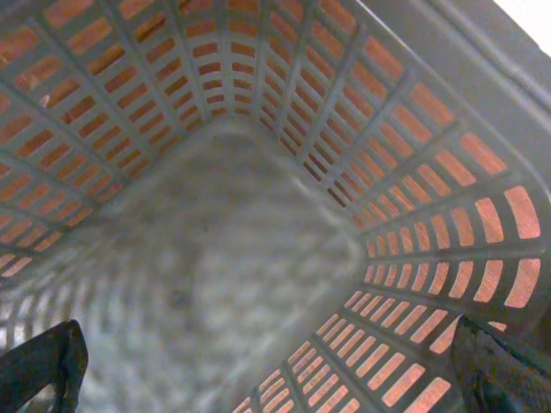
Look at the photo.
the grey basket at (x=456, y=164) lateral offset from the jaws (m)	0.10 right
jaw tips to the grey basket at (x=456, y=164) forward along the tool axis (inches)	5
